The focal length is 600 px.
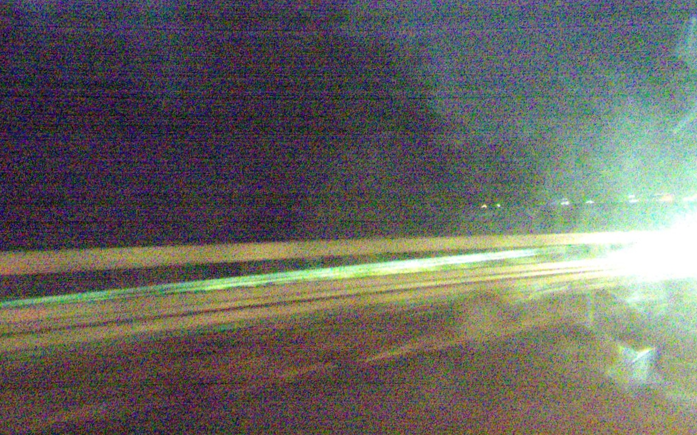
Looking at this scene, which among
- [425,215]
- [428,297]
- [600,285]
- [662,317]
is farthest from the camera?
[425,215]

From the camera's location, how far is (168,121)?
4236 cm

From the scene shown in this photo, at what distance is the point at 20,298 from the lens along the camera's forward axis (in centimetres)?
1841

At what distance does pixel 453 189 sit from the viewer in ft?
124

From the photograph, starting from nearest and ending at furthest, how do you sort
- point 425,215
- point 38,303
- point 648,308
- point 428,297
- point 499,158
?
point 428,297, point 648,308, point 38,303, point 499,158, point 425,215

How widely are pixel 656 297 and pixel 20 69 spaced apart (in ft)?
103

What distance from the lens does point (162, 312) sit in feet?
63.1

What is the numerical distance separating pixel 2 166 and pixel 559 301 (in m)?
35.6

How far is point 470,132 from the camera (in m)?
47.9

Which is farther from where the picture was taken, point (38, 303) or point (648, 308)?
point (38, 303)

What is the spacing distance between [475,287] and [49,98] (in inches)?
1744

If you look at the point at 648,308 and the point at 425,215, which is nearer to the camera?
the point at 648,308

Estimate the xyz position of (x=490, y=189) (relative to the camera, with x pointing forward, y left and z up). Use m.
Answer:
(40.29, -9.38, 1.80)

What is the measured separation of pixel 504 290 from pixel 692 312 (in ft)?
8.87

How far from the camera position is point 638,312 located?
349 inches

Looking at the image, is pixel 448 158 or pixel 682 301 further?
pixel 448 158

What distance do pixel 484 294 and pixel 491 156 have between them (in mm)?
30280

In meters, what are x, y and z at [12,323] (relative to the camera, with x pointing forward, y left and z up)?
(17.78, 10.22, -3.11)

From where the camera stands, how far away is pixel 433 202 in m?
41.5

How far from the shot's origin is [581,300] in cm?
893

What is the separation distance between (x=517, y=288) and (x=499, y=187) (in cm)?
3123

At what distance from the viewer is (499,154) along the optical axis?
1531 inches

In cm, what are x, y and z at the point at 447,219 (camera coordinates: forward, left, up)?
(4064, -664, -14)
